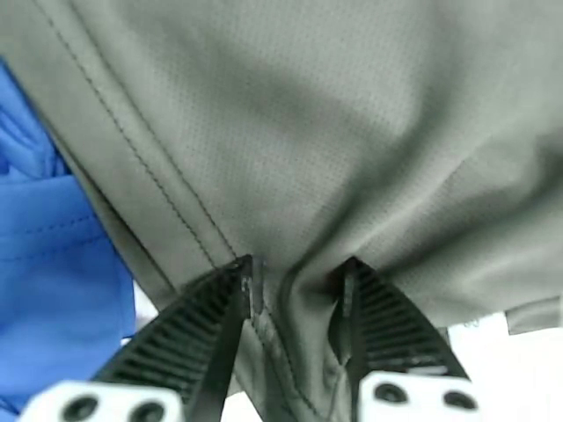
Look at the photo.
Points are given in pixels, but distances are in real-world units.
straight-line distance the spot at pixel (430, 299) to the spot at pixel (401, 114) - 5.9 cm
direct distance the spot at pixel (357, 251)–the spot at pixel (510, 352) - 6.8 cm
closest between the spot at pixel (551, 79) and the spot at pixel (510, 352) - The spot at pixel (551, 79)
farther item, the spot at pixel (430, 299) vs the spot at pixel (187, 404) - The spot at pixel (430, 299)
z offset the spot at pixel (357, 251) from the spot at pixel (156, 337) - 3.2 cm
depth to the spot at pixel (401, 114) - 10.8 cm
